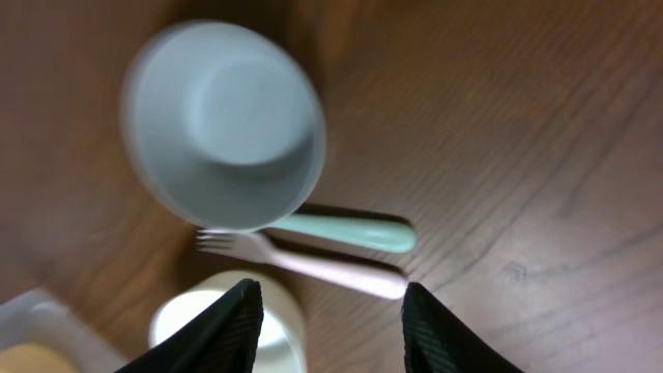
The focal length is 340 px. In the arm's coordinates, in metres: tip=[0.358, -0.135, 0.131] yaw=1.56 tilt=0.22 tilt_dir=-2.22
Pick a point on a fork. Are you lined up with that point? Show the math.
Fork: at (376, 281)
Where the gripper would land: (366, 176)
Offset right in the picture: about 0.011 m
Offset up in the picture: about -0.082 m
Picture right, in the arm's axes = (cos(yaw), sin(yaw)) = (cos(1.56), sin(1.56)) = (0.011, 1.000)
Picture up, in the arm's axes = (-sin(yaw), cos(yaw)) = (-1.000, 0.011)
Move = offset right * picture right + offset up * picture up = 0.011 * (0.011, 1.000) + (-0.082) * (-1.000, 0.011) = (0.082, 0.010) m
New position = tip + move = (0.358, -0.135) + (0.082, 0.010) = (0.440, -0.125) m
Distance to move = sqrt(0.082^2 + 0.010^2) = 0.083 m
Lined up (within 0.02 m)? 0.083 >= 0.02, so no
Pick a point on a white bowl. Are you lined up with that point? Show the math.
White bowl: at (224, 119)
Where the gripper would land: (366, 176)
Offset right in the picture: about -0.101 m
Offset up in the picture: about 0.036 m
Picture right, in the arm's axes = (cos(yaw), sin(yaw)) = (cos(1.56), sin(1.56)) = (0.011, 1.000)
Picture up, in the arm's axes = (-sin(yaw), cos(yaw)) = (-1.000, 0.011)
Move = offset right * picture right + offset up * picture up = -0.101 * (0.011, 1.000) + 0.036 * (-1.000, 0.011) = (-0.037, -0.101) m
New position = tip + move = (0.358, -0.135) + (-0.037, -0.101) = (0.321, -0.236) m
Distance to move = sqrt((-0.037)^2 + (-0.101)^2) = 0.108 m
Lined up (within 0.02 m)? 0.108 >= 0.02, so no
